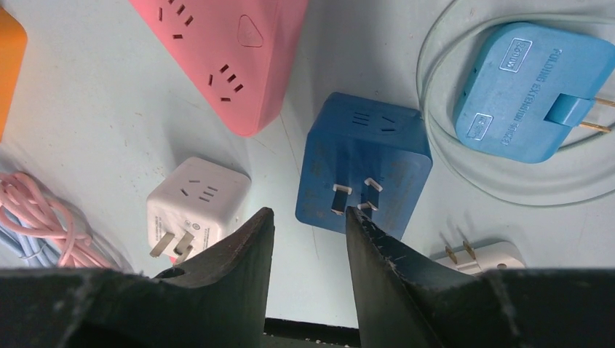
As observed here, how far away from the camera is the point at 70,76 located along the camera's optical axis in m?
0.251

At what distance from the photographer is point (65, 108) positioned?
0.270 meters

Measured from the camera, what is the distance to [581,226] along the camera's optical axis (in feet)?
0.642

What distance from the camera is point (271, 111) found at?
19.3 cm

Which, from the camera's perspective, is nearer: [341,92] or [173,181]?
[341,92]

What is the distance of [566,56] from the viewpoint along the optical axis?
5.57 inches

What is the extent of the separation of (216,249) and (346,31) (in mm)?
142

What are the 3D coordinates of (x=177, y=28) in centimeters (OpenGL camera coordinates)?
(-7.1, 7.9, -17.0)

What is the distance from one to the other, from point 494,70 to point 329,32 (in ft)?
0.294

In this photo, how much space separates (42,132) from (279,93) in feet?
0.835

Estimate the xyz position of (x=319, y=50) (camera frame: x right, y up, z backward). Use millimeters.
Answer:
(7, 74, -187)

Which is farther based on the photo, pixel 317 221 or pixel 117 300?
pixel 317 221

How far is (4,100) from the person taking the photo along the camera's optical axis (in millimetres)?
270

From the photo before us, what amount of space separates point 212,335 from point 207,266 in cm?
1.9

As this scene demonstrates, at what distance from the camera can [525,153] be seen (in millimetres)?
169

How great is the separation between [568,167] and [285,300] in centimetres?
26.3

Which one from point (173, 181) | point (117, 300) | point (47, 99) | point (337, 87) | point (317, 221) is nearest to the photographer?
point (117, 300)

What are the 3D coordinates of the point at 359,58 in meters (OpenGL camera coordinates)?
(0.031, 0.067, -0.182)

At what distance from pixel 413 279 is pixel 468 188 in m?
0.166

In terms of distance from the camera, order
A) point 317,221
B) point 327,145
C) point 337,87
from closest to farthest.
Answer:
1. point 327,145
2. point 317,221
3. point 337,87

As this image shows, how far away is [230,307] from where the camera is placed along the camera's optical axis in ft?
0.219

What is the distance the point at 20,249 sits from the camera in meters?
0.382

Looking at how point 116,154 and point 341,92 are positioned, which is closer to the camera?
point 341,92
